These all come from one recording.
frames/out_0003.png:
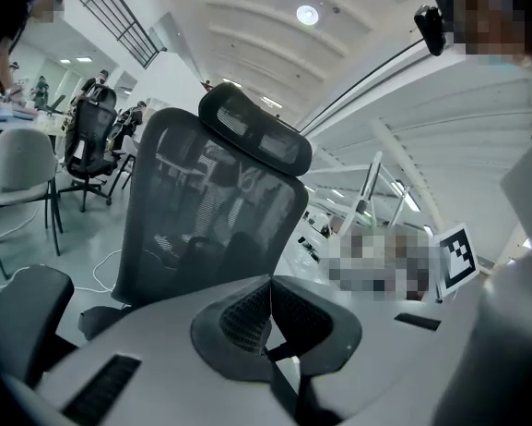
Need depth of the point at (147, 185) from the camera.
I'd say 25.9 centimetres.
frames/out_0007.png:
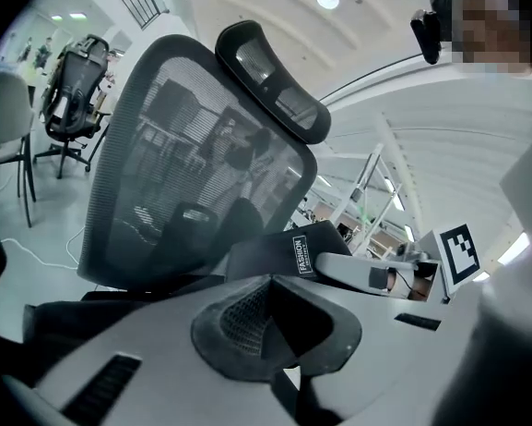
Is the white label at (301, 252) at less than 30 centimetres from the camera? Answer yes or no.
yes
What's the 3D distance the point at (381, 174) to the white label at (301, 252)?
It comes to 149.3 centimetres.
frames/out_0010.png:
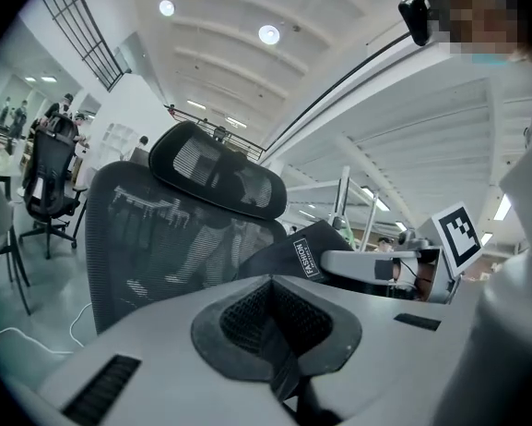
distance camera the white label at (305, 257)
Approximately 15.8 centimetres.
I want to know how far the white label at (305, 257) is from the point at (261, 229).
About 27.7 centimetres.
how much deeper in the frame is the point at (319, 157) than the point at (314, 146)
The gap is 53.3 centimetres.
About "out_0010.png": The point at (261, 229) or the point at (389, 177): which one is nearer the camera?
The point at (261, 229), it seems.
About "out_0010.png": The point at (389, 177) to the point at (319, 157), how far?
Roughly 153.2 centimetres in a straight line.
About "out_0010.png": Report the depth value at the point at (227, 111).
The camera is 607.9 centimetres from the point at (227, 111).
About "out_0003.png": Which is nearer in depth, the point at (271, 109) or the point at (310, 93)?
the point at (310, 93)
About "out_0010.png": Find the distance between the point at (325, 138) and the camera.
Its depth is about 179.4 centimetres.
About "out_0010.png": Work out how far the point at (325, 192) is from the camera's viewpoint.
152.3 centimetres, roughly.
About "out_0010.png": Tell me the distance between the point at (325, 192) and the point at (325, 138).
It's about 92.5 centimetres.
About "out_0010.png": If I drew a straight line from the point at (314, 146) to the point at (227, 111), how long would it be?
It comes to 630.6 centimetres.
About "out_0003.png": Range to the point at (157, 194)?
27.5 centimetres from the camera.
